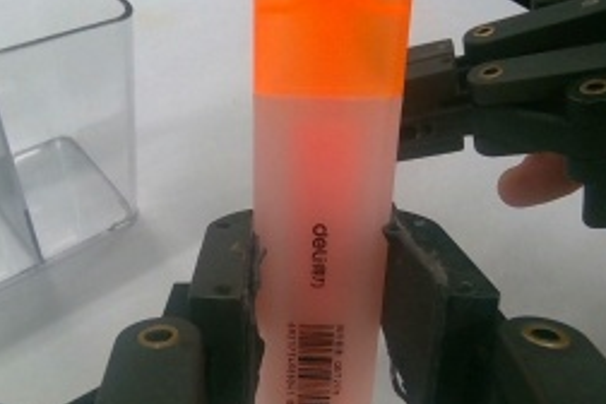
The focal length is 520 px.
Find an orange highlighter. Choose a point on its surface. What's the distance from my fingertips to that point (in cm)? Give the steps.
Where the fingertips would meet: at (311, 257), depth ≈ 11.2 cm
Orange highlighter: at (330, 3), depth ≈ 7.5 cm
Forward = object depth - fingertip depth = 7.5 - 11.2 = -3.7 cm
Right of the fingertips ≈ 0.0 cm
Down from the fingertips ≈ -3.7 cm
Straight-line distance = √(forward² + right² + down²) = √((-3.7)² + 0.0² + (-3.7)²) = 5.2 cm
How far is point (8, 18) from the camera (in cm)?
17.1
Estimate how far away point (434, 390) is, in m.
0.07
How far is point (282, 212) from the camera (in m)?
0.08
